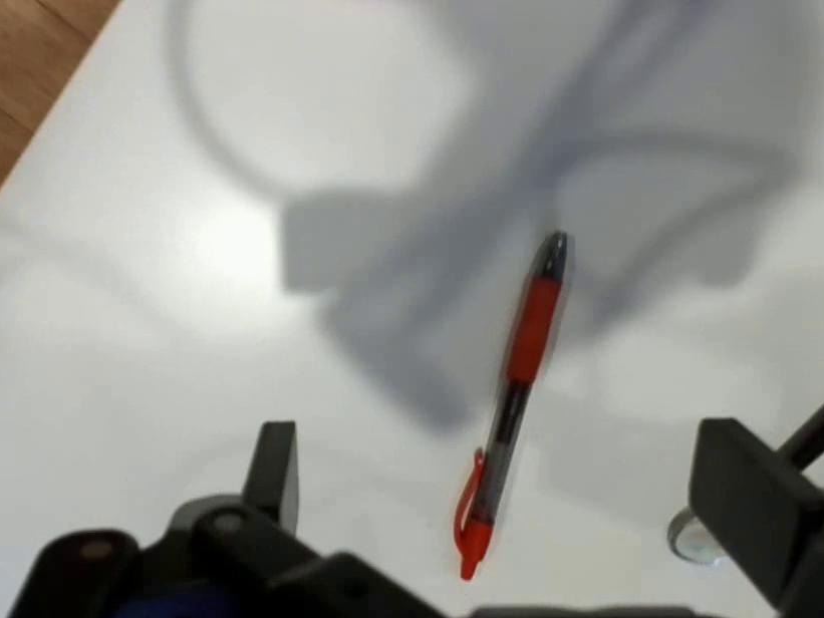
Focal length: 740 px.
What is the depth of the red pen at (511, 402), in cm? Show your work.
True span ≈ 15.3 cm
Edge pixels: (460, 572), (563, 232)
Span in pixels = √((563 - 460)² + (572 - 232)²) = 355 px
Distance from the camera = focal length × true span / span in pixels = 740 × 15.3 / 355 = 31.9 cm
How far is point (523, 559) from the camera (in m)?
0.327
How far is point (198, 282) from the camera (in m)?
0.283
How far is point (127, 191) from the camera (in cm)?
27.1
